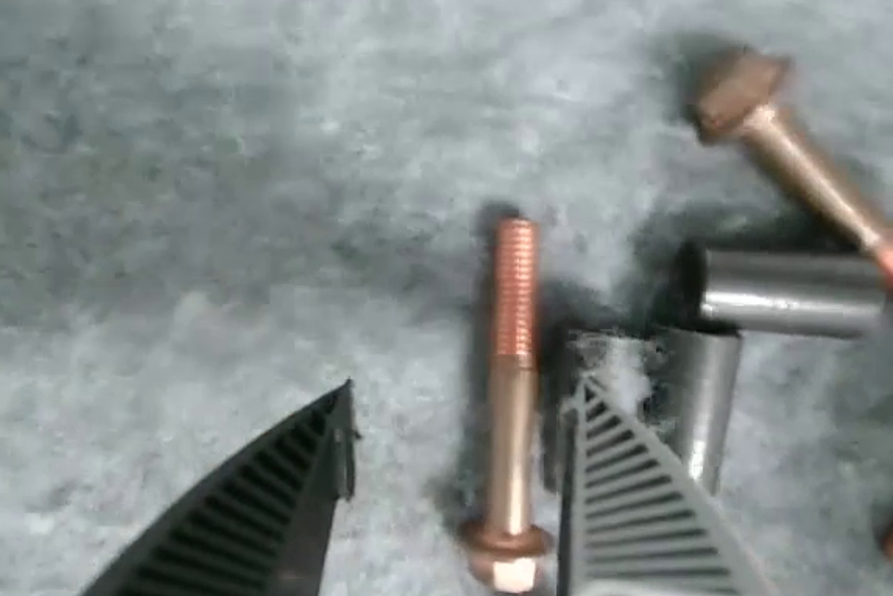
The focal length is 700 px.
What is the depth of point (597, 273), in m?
0.144
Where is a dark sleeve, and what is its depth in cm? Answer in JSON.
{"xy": [698, 397], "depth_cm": 13.3}
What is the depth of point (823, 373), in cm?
14.7
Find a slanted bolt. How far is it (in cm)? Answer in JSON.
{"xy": [794, 156], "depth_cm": 13.2}
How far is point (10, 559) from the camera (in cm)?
15.4
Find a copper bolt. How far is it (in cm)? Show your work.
Location: (515, 383)
Opposite edges: (496, 230), (507, 592)
Size in pixels = √((507 − 496)² + (592 − 230)²) = 362 px
True size ≈ 7.3 cm
Depth = focal length × true size / size in pixels = 700 × 7.3 / 362 = 14.1 cm
